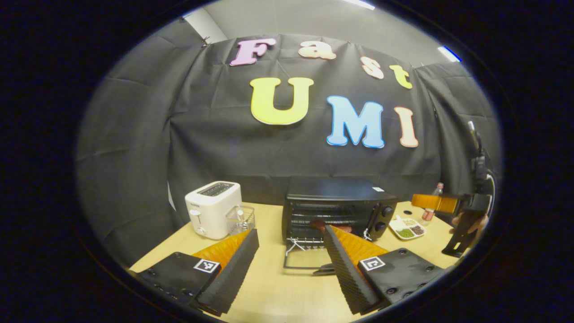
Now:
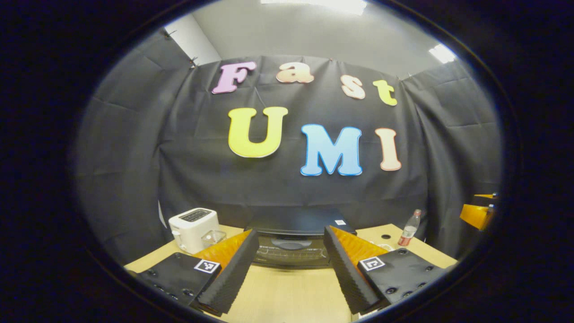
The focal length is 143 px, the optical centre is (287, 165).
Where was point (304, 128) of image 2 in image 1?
[329, 99]
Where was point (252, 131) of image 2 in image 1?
[277, 99]
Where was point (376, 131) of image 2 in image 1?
[396, 109]
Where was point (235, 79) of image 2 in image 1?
[254, 52]
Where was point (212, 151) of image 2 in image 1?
[232, 120]
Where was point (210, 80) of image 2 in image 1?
[226, 55]
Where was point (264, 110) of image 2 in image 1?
[289, 80]
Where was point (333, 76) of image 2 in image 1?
[353, 56]
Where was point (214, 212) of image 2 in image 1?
[237, 185]
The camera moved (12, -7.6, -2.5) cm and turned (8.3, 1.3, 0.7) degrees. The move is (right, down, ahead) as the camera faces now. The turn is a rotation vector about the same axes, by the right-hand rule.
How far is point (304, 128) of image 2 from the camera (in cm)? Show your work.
Match in image 1: (329, 99)
Lens distortion: too large to triangulate
Depth by eye ~ 78.0 cm
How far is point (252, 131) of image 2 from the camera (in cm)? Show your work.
Match in image 1: (277, 99)
Lens distortion: too large to triangulate
Depth by eye ~ 77.7 cm
